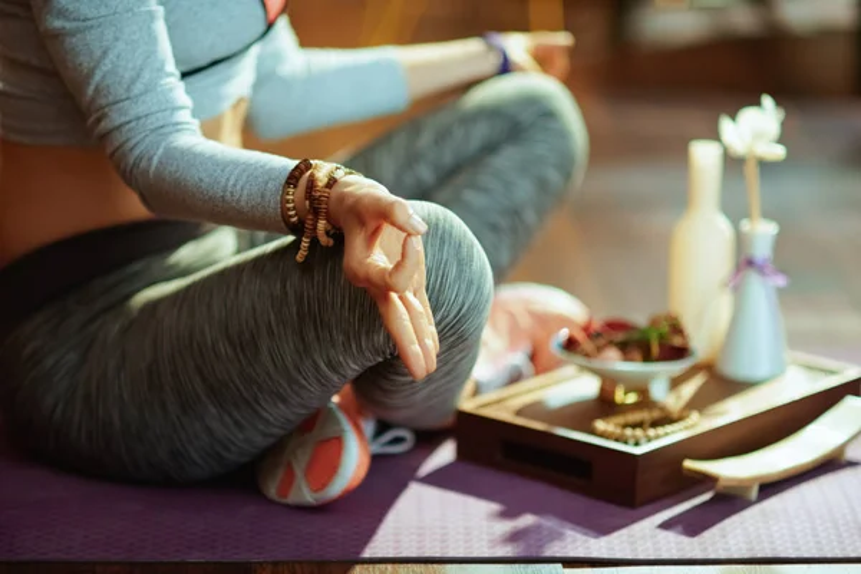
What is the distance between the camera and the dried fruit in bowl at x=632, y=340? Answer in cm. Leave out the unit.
194.1
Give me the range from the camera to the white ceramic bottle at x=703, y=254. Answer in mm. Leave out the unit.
2053
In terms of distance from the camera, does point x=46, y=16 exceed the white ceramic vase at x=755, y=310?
no
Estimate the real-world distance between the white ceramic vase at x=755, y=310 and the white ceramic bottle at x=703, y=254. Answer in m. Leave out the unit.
0.086
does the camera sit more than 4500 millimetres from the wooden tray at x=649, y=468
no
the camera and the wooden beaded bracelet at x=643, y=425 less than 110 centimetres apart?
no
